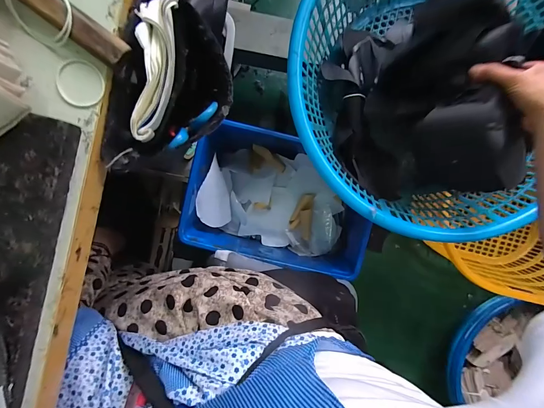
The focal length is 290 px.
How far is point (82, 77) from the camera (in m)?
0.27
